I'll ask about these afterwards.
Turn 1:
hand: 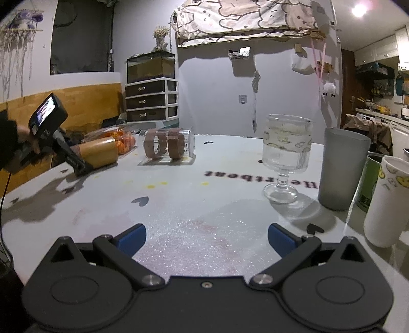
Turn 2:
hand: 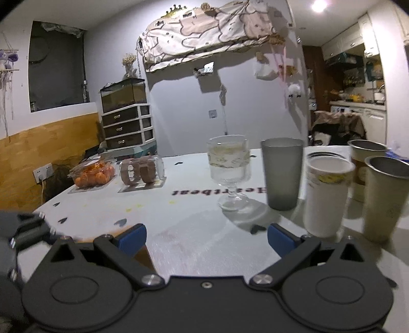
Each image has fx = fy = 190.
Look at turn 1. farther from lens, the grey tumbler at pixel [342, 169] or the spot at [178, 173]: the spot at [178, 173]
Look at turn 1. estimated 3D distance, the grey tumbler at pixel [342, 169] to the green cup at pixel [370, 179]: 6.1 centimeters
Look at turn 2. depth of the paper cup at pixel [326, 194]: 19.0 centimeters
